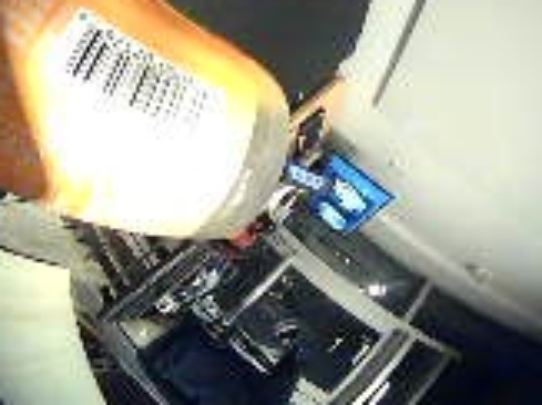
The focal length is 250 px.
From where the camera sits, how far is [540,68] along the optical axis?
347mm

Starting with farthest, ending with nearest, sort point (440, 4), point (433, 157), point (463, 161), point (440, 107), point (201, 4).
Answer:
point (433, 157), point (463, 161), point (440, 107), point (440, 4), point (201, 4)

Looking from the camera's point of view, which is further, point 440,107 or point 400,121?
point 400,121

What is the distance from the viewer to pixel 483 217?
98.3 cm

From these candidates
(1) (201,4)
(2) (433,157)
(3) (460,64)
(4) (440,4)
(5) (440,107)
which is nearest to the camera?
(1) (201,4)

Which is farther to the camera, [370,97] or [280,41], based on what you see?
[370,97]

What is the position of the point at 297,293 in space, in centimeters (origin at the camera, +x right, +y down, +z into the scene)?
(34.1, 137.6, 395.3)

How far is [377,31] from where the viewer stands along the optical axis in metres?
0.62

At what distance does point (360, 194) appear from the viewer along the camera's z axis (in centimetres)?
133.2

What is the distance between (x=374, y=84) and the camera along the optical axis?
2.678 ft

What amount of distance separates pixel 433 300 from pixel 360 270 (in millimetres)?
990

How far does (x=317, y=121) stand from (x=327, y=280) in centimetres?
153.0

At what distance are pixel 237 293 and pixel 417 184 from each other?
9.472 ft

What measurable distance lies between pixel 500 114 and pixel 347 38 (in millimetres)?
549

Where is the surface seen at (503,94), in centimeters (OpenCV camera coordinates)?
(65.7, -23.3, 48.6)

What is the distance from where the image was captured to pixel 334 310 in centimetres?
403.1

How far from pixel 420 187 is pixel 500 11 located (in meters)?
0.91

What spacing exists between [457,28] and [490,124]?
350 mm

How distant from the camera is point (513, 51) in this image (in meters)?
0.37

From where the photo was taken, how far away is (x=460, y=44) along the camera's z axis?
18.31 inches

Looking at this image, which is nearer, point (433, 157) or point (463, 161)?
point (463, 161)

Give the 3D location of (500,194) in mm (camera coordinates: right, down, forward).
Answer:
(887, 68, 799)

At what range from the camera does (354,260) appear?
3262mm
